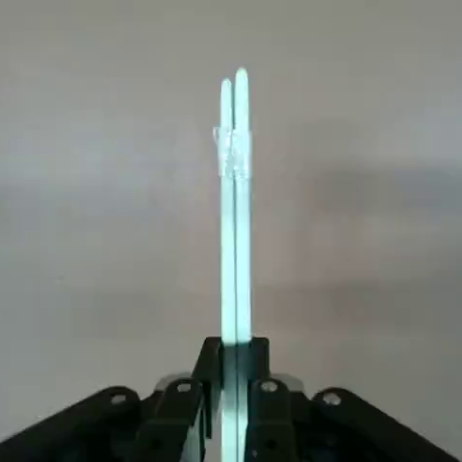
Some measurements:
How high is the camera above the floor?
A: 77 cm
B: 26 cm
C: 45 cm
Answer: B: 26 cm
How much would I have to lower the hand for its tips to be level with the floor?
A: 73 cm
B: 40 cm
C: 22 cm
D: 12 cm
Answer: D: 12 cm
